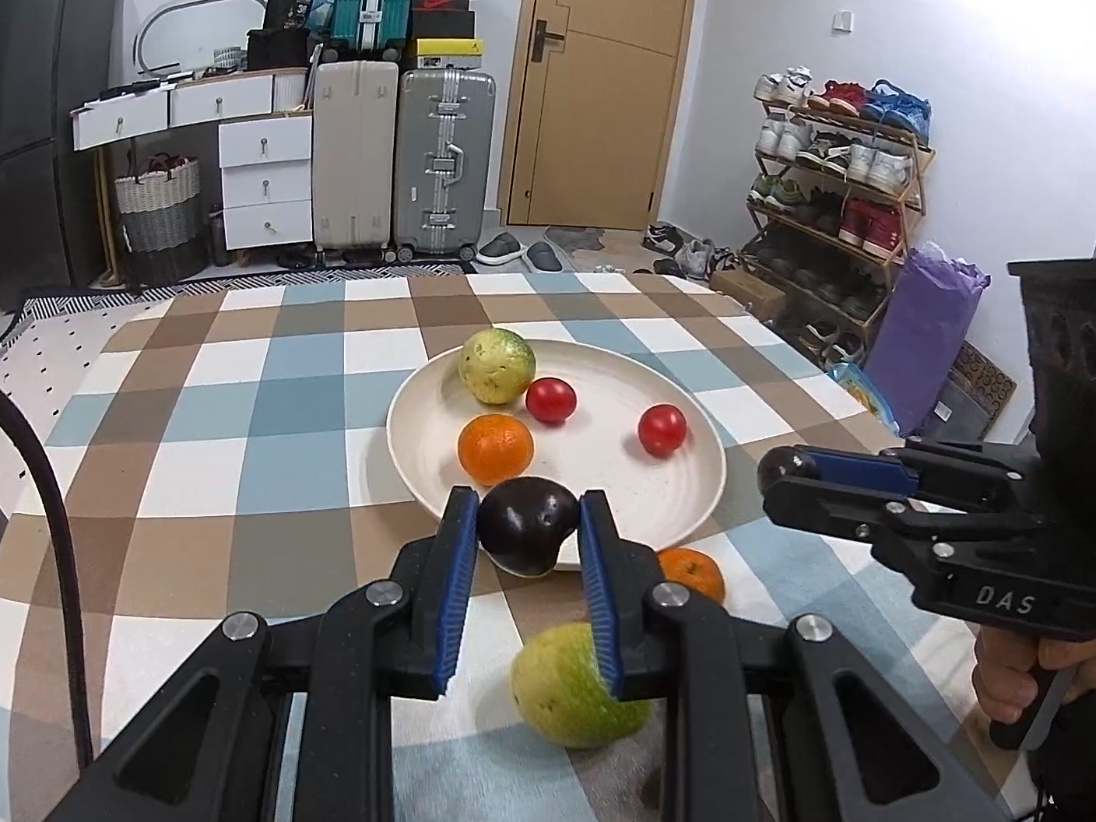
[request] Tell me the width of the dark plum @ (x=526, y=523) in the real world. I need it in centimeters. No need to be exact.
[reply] ~2 centimeters
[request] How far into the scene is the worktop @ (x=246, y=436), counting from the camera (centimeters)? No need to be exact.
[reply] ~26 centimeters
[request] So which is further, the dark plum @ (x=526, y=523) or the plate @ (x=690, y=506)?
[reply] The plate
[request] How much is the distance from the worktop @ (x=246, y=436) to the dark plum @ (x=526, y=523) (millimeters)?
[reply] ~234 millimeters
